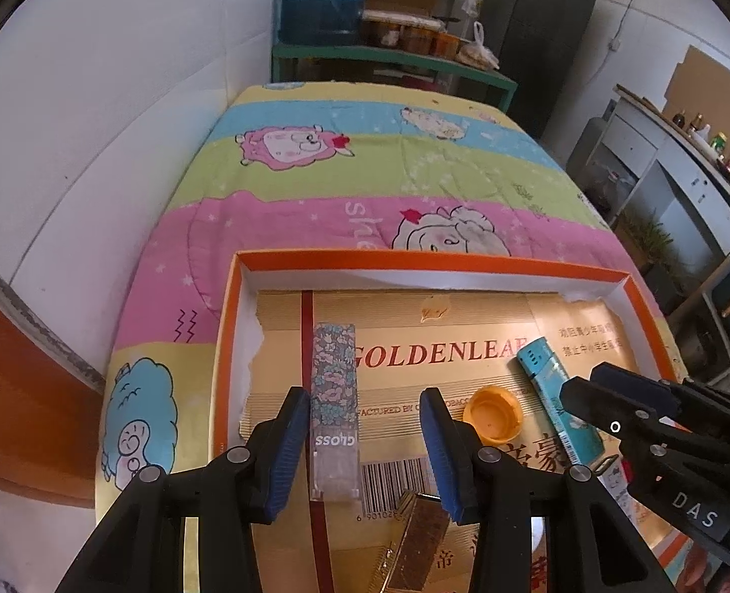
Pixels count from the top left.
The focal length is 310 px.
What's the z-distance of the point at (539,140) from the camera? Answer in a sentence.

The point at (539,140) is at a depth of 74.0 inches.

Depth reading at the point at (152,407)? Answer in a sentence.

The point at (152,407) appears at a camera distance of 4.9 inches.

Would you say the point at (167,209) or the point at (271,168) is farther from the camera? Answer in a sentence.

Comparing the point at (167,209) with the point at (271,168), the object at greater depth is the point at (271,168).

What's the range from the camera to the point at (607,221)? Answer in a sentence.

The distance between the lens and the point at (607,221) is 42.7 inches.

